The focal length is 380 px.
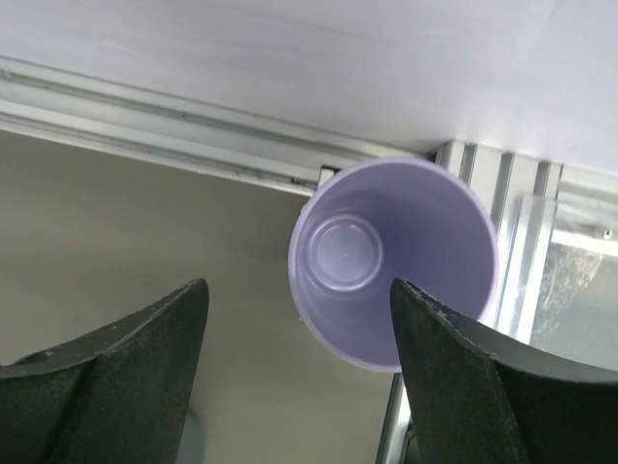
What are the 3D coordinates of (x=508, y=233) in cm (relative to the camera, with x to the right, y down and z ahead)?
(15.2, 0.2, 28.9)

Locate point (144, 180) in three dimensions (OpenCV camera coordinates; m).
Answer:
(-0.118, -0.037, 0.273)

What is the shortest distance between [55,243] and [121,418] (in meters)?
0.239

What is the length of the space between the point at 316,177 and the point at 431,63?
5.19 inches

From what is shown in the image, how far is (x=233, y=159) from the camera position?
29.4cm

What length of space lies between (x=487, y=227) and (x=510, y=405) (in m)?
0.106

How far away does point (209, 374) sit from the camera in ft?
0.892

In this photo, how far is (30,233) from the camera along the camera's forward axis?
0.875 ft

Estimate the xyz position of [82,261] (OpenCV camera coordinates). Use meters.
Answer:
(-0.161, 0.021, 0.268)

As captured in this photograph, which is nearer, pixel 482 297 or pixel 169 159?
pixel 482 297

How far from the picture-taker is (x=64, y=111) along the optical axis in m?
0.295

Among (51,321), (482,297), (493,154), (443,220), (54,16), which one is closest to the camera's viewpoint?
(482,297)

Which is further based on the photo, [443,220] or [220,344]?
[220,344]

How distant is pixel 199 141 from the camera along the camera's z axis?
305mm

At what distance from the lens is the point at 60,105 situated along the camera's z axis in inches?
11.66

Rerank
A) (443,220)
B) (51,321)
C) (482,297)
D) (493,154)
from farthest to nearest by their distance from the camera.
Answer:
(493,154)
(51,321)
(443,220)
(482,297)

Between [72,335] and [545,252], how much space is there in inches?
13.91

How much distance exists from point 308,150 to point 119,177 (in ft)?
0.481

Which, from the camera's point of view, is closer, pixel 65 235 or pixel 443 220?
pixel 443 220

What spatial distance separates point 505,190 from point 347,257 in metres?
0.138

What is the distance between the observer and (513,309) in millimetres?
287

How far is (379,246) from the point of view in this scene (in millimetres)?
253

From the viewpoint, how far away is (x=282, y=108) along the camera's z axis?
11.42 inches
